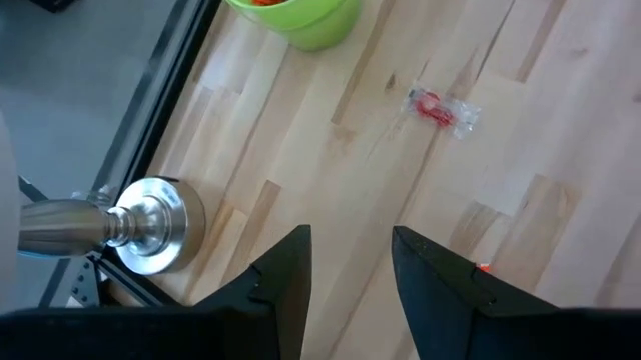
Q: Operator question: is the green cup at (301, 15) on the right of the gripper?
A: No.
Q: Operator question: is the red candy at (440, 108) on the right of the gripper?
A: Yes.
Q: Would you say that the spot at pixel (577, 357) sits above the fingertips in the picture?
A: No.
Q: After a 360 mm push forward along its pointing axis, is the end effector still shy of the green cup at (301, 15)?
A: No.
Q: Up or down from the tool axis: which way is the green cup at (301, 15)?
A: Up.
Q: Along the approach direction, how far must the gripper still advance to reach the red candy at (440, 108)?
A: 25.9 cm.
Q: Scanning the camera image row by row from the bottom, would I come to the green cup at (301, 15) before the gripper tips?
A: No.
